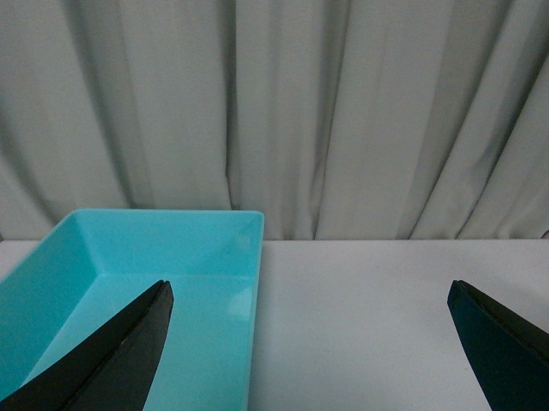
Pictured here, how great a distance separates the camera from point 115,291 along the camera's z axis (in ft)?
1.453

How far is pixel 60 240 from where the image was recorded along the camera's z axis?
15.74 inches

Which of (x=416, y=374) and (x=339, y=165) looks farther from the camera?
(x=339, y=165)

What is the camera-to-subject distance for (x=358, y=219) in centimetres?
51.4

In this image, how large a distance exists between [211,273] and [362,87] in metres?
0.302

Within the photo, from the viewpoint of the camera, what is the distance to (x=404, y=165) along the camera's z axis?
0.459 m

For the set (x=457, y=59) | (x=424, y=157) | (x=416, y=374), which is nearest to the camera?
(x=416, y=374)

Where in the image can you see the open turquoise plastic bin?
(172,248)

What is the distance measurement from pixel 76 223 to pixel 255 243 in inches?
8.90

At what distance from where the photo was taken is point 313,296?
17.32 inches

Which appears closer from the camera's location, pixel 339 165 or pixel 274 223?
pixel 339 165

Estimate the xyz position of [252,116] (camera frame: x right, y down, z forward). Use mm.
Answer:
(-27, -107, 417)

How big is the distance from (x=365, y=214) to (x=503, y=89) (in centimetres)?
22.8

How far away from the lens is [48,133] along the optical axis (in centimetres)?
43.7

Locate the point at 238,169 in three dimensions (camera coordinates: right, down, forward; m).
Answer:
(-0.048, -0.049, 0.469)

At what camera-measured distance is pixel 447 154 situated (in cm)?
46.0

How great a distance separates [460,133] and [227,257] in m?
0.334

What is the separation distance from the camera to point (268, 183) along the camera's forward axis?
18.71 inches
